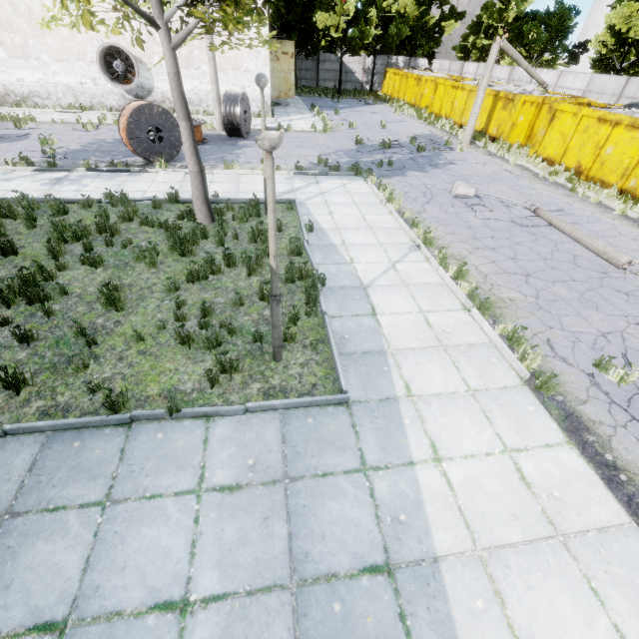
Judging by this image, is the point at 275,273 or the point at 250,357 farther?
the point at 250,357

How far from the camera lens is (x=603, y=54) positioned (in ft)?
71.3

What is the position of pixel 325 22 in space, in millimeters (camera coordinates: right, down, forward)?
(617, -28239, 30375)

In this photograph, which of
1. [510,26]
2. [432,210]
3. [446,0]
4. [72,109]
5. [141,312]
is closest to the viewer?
[141,312]

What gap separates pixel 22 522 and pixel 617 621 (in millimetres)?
6070

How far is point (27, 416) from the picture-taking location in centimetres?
432

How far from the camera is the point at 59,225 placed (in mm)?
8148

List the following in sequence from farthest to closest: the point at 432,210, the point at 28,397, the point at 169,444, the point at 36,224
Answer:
the point at 432,210 → the point at 36,224 → the point at 28,397 → the point at 169,444

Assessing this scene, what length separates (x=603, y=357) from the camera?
5426mm

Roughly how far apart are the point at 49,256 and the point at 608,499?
11.0m

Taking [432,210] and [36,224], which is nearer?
[36,224]

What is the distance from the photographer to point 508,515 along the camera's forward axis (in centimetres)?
372

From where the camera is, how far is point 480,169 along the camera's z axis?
606 inches

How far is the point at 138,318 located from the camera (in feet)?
19.5

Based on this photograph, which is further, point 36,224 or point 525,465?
point 36,224

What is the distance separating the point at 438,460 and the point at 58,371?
5717 mm

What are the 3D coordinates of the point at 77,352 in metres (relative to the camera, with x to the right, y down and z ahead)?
(-3.95, 0.55, 5.22)

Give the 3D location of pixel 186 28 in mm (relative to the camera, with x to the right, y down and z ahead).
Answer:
(-2749, -6003, 6590)

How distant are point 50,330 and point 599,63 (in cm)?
3424

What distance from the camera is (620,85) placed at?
1950cm

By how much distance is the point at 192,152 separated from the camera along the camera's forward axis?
796 centimetres

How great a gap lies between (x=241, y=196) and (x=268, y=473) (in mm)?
9502

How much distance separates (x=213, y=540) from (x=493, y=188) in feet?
48.6
